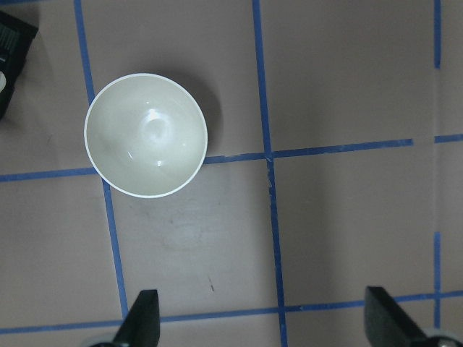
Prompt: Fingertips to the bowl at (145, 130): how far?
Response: around 362mm

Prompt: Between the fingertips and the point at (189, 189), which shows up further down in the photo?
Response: the fingertips

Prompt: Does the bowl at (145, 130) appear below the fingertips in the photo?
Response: no

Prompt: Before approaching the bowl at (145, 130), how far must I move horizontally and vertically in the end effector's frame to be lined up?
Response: left: 139mm, then up: 84mm

